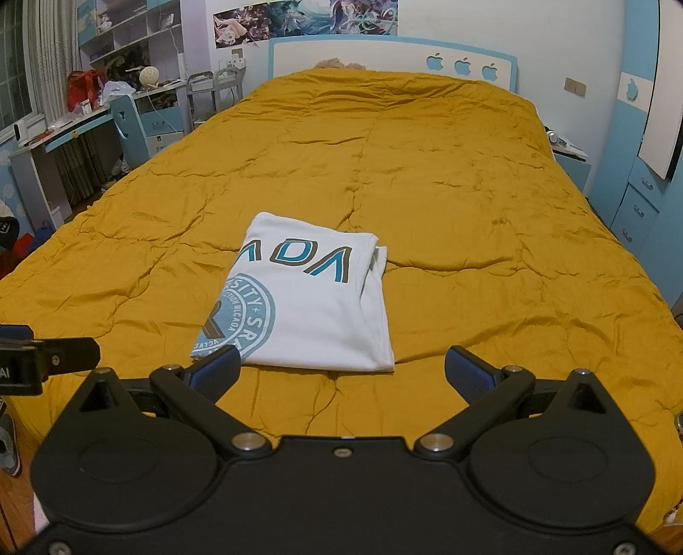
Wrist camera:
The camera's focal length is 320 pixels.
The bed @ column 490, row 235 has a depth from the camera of 54.4 centimetres.
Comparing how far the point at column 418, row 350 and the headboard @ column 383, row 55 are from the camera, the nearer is the point at column 418, row 350.
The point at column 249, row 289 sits 42.6 centimetres from the camera.
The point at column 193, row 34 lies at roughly 133.9 centimetres from the camera.
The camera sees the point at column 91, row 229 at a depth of 54.5 centimetres.
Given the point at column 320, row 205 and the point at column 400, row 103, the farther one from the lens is the point at column 400, row 103.
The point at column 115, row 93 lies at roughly 136.1 centimetres from the camera.
